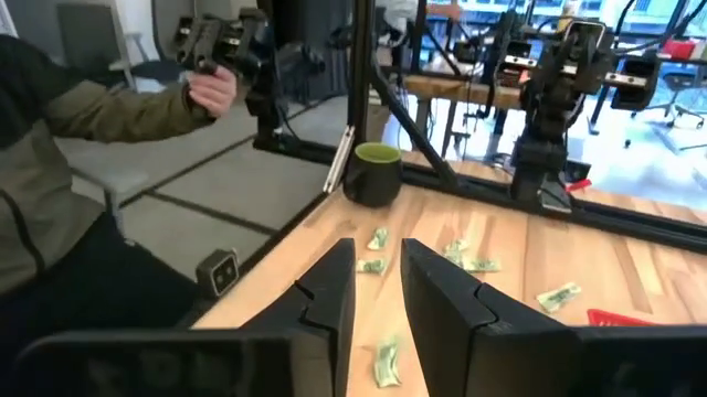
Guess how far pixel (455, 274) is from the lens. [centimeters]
Looks like 8.2cm.
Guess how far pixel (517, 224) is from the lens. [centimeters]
Looks like 66.5cm.
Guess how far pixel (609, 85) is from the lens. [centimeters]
Looks like 46.2cm.
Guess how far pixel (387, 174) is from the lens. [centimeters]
Looks like 64.3cm.
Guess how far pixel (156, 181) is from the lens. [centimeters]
Looks like 239.1cm.
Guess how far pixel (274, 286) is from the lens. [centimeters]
Looks like 50.4cm.
